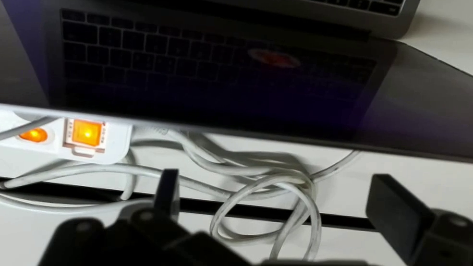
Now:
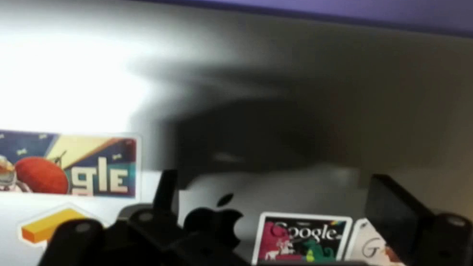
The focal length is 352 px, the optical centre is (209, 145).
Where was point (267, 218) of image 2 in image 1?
out of view
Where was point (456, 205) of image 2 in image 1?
out of view
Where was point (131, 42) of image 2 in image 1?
out of view
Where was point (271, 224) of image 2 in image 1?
out of view
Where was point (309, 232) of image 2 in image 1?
out of view
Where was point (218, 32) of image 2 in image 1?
out of view
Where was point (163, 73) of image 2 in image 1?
out of view
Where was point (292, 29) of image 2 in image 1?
out of view
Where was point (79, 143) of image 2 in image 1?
out of view
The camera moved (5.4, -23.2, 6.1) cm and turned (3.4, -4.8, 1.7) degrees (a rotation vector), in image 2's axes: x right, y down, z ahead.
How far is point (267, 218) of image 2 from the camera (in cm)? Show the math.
In image 1: out of view, so can't triangulate
Estimated depth ≈ 18.9 cm
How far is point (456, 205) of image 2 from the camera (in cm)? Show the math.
In image 1: out of view, so can't triangulate
Estimated depth ≈ 19.2 cm
